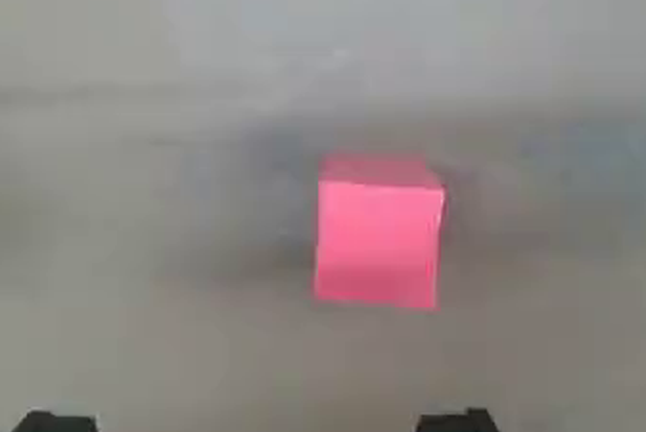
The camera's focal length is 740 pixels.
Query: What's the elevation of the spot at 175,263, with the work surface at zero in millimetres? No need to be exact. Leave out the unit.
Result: 0
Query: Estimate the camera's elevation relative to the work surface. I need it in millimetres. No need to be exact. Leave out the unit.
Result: 475
